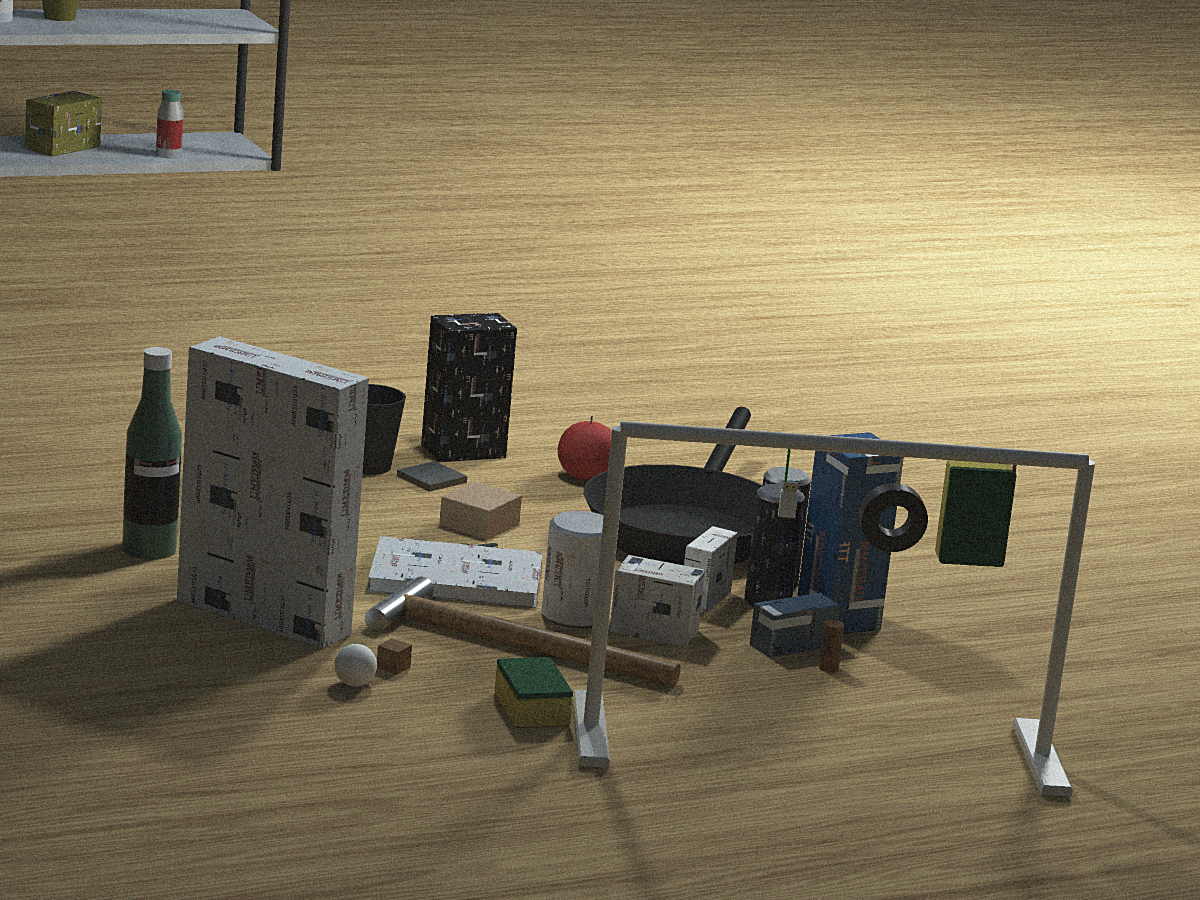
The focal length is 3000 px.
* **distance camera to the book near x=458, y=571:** 3.30 m
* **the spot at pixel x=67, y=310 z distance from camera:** 4.12 m
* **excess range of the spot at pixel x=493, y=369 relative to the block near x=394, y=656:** 0.60 m
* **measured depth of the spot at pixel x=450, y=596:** 3.27 m
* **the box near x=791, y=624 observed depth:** 3.19 m
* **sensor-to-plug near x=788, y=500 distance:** 2.89 m
